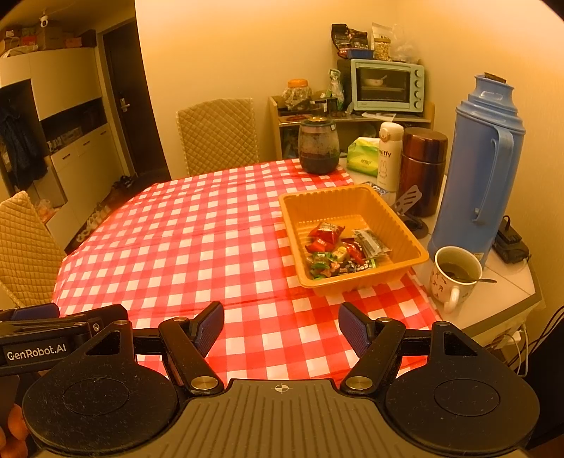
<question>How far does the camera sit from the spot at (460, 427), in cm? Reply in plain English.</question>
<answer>The z-distance from the camera to the spot at (460, 427) is 3.5 cm.</answer>
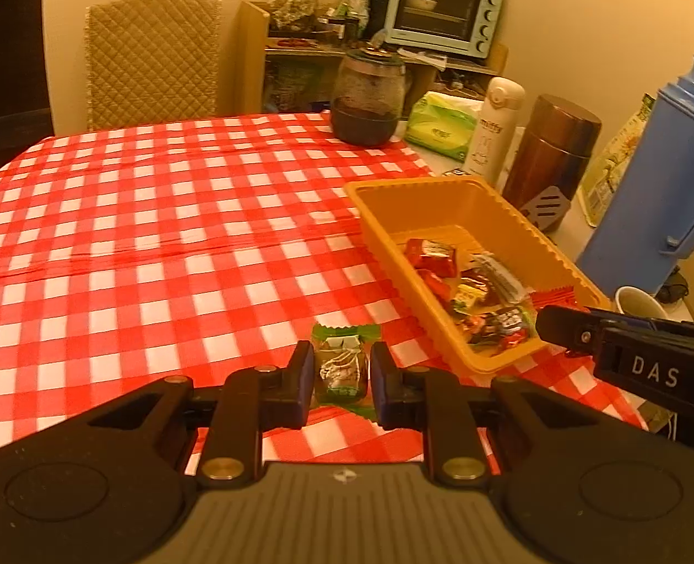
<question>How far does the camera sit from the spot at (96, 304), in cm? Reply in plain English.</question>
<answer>The z-distance from the camera to the spot at (96, 304) is 35.6 cm.</answer>
